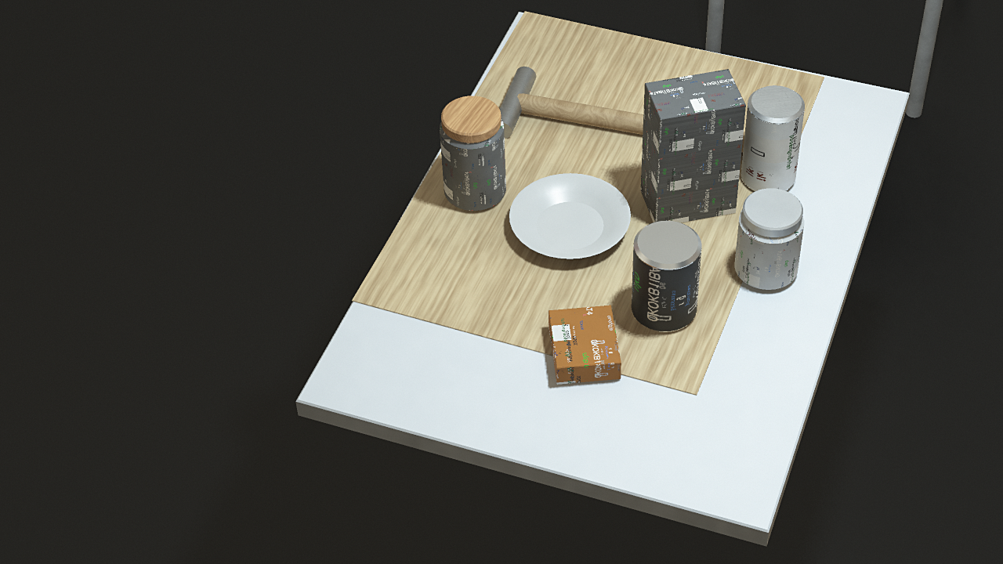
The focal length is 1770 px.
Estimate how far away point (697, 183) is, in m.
2.05
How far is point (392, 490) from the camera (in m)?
2.63
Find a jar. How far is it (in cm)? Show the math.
Location: (769, 239)
Edges: (762, 288), (776, 189)
Apparent span = √((776 - 762)² + (288 - 189)²) = 100 px
True span ≈ 11.4 cm
Depth = focal length × true span / apparent span = 1770 × 11.4 / 100 = 201.8 cm
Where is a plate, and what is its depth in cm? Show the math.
Location: (570, 215)
Edges: (509, 216), (630, 216)
Apparent span = 630 - 509 = 121 px
True span ≈ 14.2 cm
Depth = focal length × true span / apparent span = 1770 × 14.2 / 121 = 207.7 cm
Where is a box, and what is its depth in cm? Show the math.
Location: (584, 345)
Edges: (552, 347), (617, 341)
Apparent span = √((617 - 552)² + (347 - 341)²) = 65 px
True span ≈ 7.1 cm
Depth = focal length × true span / apparent span = 1770 × 7.1 / 65 = 193.3 cm
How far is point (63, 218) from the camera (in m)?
3.05
